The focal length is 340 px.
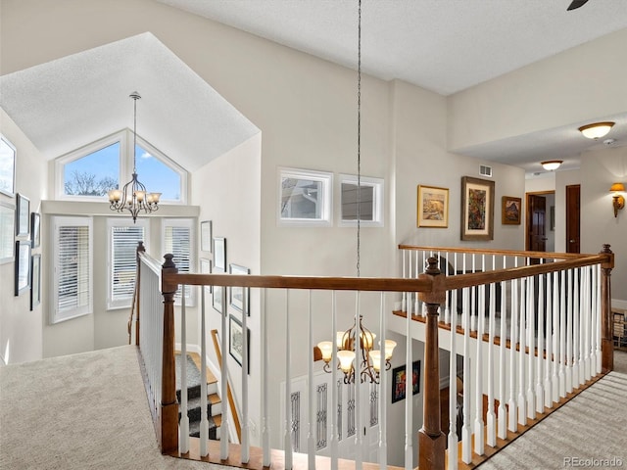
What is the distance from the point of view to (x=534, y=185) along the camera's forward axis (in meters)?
8.45

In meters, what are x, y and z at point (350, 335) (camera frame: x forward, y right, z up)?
(2.86, 0.30, -0.83)

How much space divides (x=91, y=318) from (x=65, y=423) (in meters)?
4.66

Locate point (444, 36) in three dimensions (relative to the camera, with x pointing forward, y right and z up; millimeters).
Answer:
(3770, 1429, 2168)

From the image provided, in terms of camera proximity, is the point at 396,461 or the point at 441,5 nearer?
the point at 441,5

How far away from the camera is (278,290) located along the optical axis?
4008 mm

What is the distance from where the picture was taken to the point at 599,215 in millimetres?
5160

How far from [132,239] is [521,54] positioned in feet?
21.6

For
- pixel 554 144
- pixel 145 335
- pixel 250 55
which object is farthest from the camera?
pixel 554 144

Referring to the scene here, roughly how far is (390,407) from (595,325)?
9.50 feet

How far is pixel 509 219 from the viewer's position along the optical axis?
6.26 meters

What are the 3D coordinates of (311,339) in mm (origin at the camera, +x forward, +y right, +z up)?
(1554, -11, -470)

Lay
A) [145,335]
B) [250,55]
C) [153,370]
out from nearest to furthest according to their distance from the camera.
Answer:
[153,370], [145,335], [250,55]

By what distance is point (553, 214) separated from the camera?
8844mm

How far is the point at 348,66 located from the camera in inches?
178

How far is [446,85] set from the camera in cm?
501

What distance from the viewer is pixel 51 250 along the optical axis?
5352 millimetres

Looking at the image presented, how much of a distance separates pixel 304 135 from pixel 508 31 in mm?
2457

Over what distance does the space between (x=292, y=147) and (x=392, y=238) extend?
1936mm

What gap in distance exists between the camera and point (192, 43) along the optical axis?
139 inches

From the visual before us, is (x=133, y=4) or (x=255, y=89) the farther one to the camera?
(x=255, y=89)

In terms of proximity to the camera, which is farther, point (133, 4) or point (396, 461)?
point (396, 461)

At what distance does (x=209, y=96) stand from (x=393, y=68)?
240 centimetres
